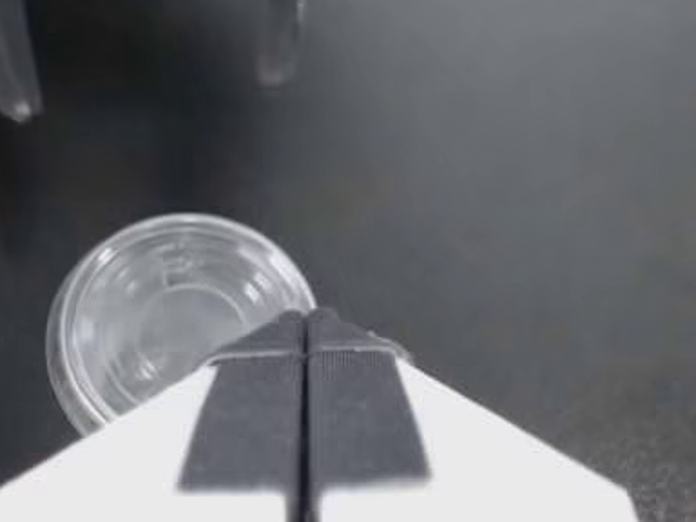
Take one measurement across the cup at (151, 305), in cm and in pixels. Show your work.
Physical size ≈ 4.7 cm
Opposite edges: (47, 364), (269, 240)
Apparent size = sqrt((269 - 47)^2 + (364 - 240)^2) = 254 px
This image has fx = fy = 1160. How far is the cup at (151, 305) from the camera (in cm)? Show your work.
Distance = focal length * physical size / apparent size = 1160 * 4.7 / 254 = 21.5 cm
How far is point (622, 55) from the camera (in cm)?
26.1
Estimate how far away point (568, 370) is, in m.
0.23
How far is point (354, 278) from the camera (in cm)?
22.6
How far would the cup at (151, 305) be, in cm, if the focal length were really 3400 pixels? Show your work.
Distance = focal length * physical size / apparent size = 3400 * 4.7 / 254 = 62.9 cm
